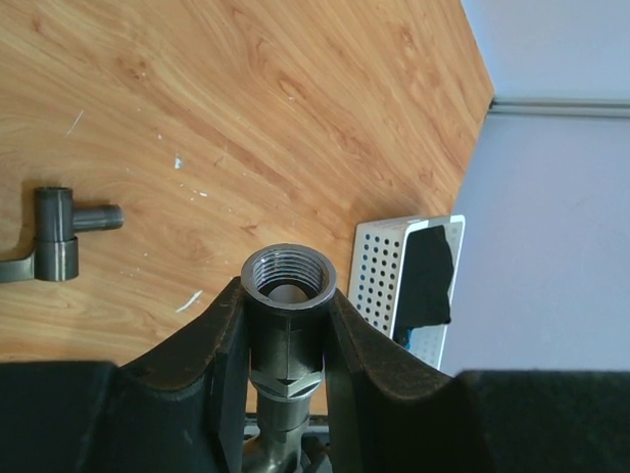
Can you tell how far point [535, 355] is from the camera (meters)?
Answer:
0.816
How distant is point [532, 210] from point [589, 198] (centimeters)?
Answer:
9.8
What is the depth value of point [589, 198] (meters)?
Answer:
0.857
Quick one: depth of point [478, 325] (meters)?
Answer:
0.883
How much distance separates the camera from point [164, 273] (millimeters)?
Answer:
400
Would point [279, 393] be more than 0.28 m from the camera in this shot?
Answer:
No
